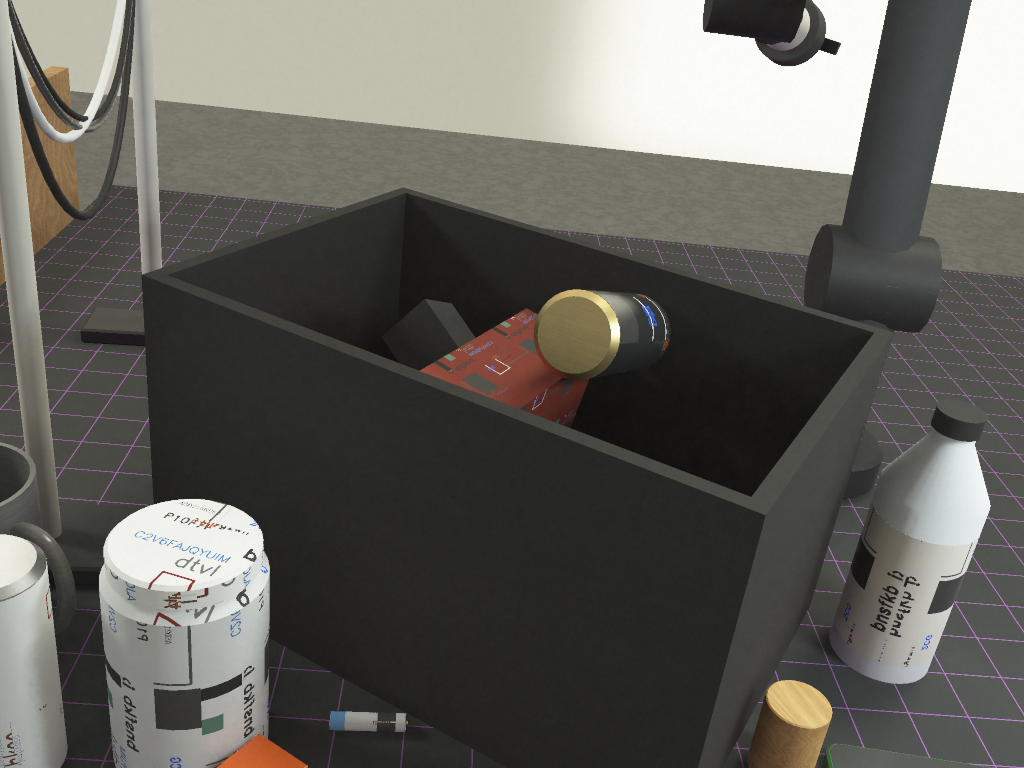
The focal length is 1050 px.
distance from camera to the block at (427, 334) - 70 centimetres
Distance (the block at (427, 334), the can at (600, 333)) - 14 centimetres
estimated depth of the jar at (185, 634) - 50 centimetres
